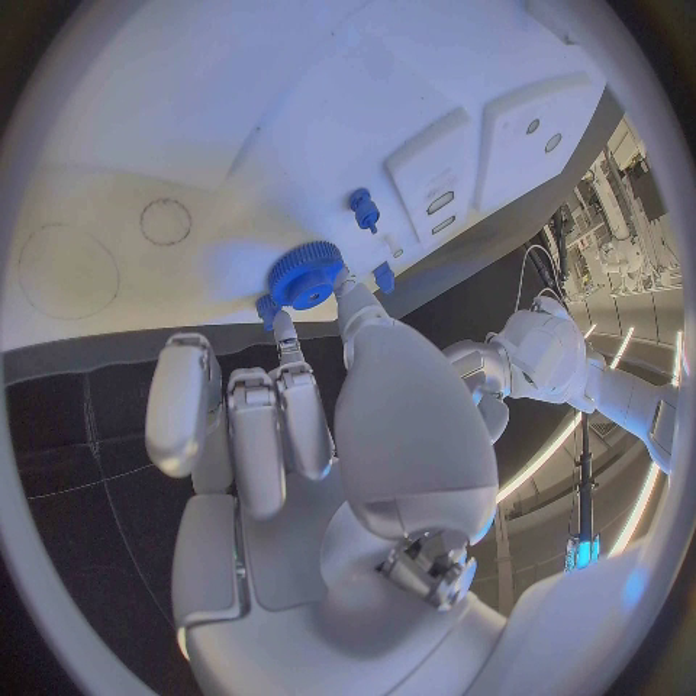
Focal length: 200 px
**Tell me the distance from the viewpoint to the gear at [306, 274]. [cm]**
13.2

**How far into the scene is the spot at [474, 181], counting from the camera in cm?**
11.2

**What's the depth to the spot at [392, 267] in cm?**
22.2

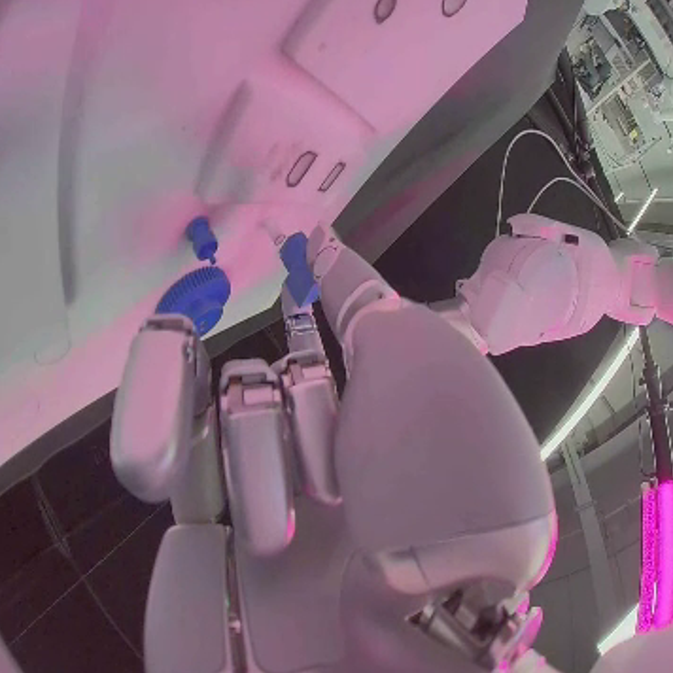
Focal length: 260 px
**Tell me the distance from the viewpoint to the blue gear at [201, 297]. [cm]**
16.4

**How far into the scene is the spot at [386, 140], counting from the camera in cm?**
18.8

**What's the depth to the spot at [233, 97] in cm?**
8.2

